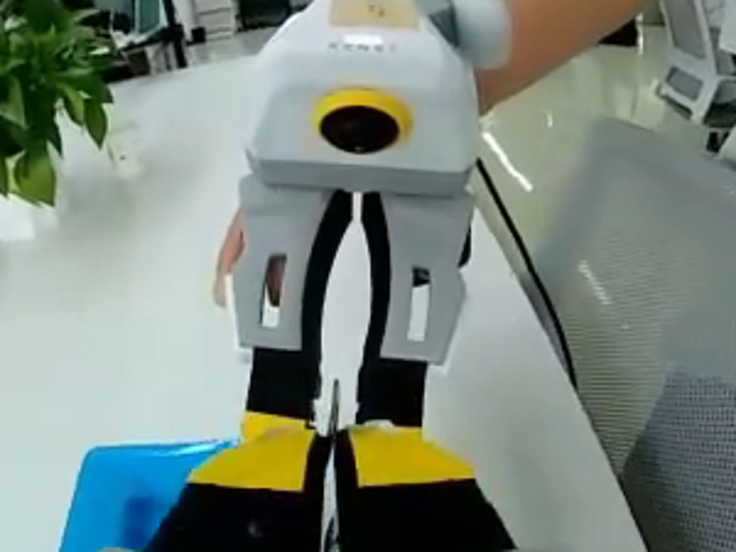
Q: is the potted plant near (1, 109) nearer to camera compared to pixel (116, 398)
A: no
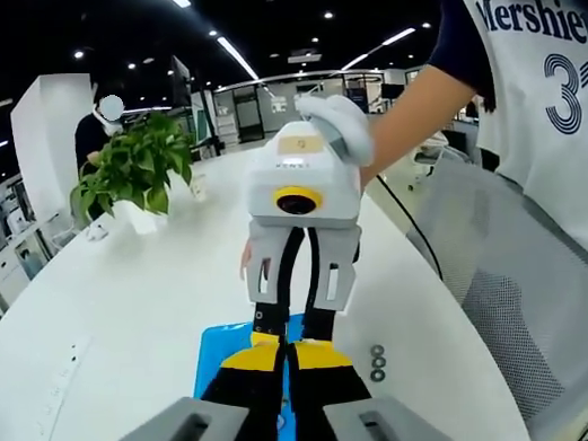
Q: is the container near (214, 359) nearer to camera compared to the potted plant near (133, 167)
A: yes
